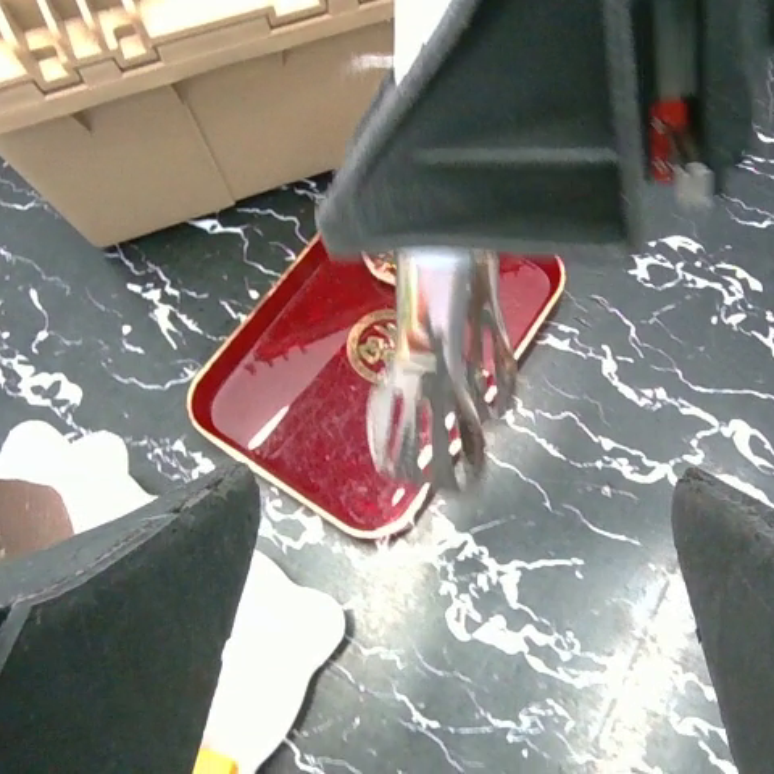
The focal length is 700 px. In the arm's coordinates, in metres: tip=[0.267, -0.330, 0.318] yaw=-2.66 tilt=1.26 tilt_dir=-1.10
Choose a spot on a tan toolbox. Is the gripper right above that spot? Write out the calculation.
Tan toolbox: at (162, 105)
Going straight down, the gripper lands at: (447, 604)
Offset right in the image ≈ -0.169 m
Offset up in the image ≈ 0.263 m
Image right, in the arm's axes = (cos(yaw), sin(yaw)) = (cos(-2.66), sin(-2.66)) = (-0.886, -0.463)
Image up, in the arm's axes = (-sin(yaw), cos(yaw)) = (0.463, -0.886)
Move = offset right · image right + offset up · image up = -0.169 · (-0.886, -0.463) + 0.263 · (0.463, -0.886) = (0.272, -0.155) m
New position = tip + move = (0.267, -0.330) + (0.272, -0.155) = (0.539, -0.485) m
Length of the move = √(0.272² + (-0.155)²) = 0.313 m
Lined up (within 0.02 m)? 0.313 ≥ 0.02, so no
